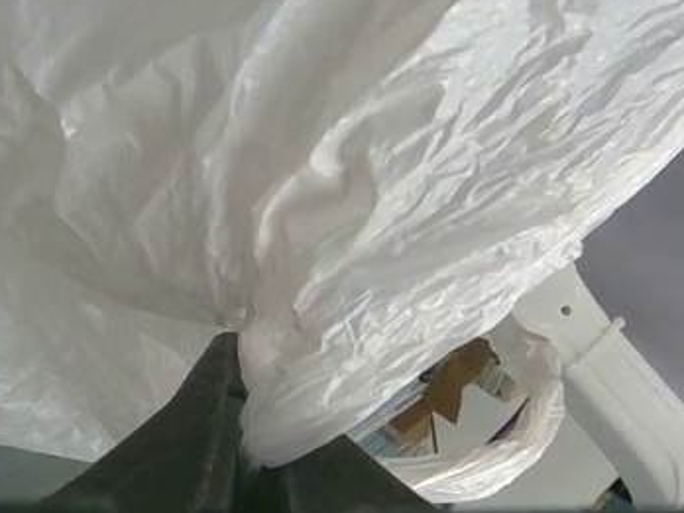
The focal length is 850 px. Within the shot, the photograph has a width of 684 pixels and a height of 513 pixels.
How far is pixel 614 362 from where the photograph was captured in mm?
552

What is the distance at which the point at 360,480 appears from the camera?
8.3 centimetres

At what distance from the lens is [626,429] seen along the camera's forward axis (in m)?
0.546

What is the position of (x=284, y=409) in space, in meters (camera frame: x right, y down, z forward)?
(-0.007, 0.019, 0.106)

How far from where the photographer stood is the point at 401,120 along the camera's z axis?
12.0 centimetres

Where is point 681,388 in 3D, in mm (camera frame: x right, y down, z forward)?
(329, 129, 864)

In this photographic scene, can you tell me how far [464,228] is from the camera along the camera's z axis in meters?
0.123

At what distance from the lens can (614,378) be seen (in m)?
0.547

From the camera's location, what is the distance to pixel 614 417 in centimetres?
54.4

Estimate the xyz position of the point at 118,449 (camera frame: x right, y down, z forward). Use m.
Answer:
(-0.025, 0.021, 0.091)

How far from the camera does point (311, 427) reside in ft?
0.334

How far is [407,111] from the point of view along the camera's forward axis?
0.393 ft
